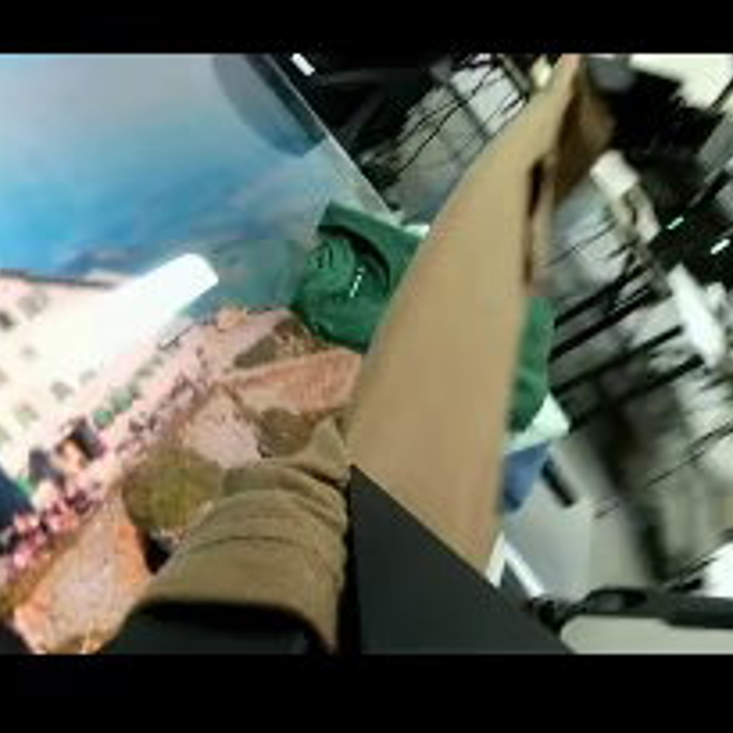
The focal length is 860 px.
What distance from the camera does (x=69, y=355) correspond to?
634 mm

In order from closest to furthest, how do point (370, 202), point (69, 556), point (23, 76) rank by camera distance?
point (69, 556) < point (23, 76) < point (370, 202)

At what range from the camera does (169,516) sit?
617 millimetres

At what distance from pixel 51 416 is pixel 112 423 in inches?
1.94

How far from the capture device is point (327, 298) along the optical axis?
3.084 feet

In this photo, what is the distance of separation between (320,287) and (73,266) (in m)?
0.311

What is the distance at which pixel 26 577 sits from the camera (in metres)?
0.507

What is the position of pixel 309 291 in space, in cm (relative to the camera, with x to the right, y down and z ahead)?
(-6.2, -8.1, 93.0)

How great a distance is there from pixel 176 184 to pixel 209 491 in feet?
1.172

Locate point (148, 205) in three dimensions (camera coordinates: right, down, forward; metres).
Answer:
(-0.208, -0.154, 0.814)

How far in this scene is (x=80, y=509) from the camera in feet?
1.841

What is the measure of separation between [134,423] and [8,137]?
11.50 inches

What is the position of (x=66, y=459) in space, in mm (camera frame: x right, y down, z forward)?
(-204, 63, 575)

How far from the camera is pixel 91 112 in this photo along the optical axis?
2.752ft

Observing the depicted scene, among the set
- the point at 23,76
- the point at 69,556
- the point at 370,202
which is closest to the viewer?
the point at 69,556

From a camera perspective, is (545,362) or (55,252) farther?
(545,362)

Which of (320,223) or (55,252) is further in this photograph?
(320,223)

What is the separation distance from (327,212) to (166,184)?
0.248 m

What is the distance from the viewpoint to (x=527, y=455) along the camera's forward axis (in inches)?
40.85

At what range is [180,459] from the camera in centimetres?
65.8

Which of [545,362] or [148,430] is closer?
[148,430]

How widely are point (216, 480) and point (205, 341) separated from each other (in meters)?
0.139

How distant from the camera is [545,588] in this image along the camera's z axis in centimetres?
101.8
